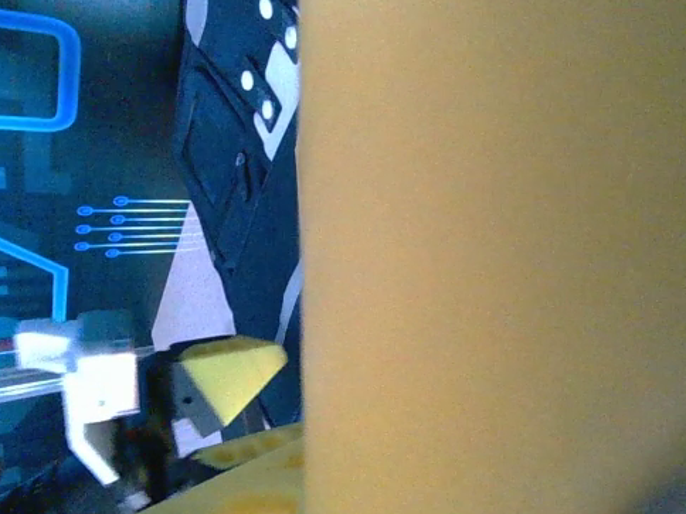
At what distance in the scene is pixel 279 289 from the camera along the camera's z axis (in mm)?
381

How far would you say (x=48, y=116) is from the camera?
0.565m

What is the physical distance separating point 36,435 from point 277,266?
750 mm

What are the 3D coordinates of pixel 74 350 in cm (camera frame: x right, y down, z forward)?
(-12.0, 4.2, 25.4)

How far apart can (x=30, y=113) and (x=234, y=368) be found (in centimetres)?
37.5

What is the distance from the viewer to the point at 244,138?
0.419m

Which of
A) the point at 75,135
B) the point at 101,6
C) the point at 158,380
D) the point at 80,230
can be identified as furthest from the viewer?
the point at 80,230

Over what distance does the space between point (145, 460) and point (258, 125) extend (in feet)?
0.762

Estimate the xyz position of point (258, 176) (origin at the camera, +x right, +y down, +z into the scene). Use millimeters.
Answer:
(-60, -58, 403)

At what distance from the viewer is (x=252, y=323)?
1.394 feet

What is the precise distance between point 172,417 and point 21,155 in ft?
1.339

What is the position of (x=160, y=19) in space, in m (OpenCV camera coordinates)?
(-0.167, -0.219, 0.518)

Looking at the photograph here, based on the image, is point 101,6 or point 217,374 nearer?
point 217,374

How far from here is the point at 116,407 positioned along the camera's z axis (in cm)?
26.3

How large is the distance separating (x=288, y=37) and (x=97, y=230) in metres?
0.475

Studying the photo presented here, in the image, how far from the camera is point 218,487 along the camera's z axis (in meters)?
0.071

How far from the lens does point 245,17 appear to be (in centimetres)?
39.2

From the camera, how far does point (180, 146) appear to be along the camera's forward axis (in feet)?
1.682

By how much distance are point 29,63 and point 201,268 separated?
0.300 metres

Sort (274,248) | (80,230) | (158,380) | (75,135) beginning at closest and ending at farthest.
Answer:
(158,380) → (274,248) → (75,135) → (80,230)

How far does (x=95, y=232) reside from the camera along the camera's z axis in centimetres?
73.1

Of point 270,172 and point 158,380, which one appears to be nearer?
point 158,380

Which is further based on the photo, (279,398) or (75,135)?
(75,135)
